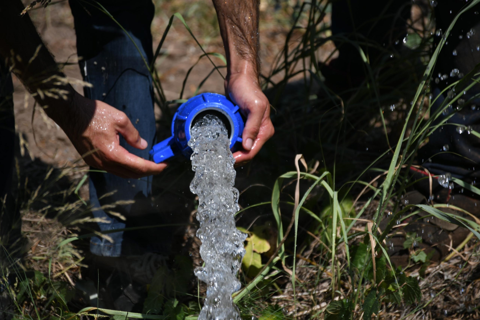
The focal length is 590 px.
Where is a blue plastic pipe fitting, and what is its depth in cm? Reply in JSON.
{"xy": [190, 119], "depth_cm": 91.3}
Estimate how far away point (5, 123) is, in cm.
99.7
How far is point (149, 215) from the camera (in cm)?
112.3
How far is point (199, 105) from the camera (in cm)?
91.7
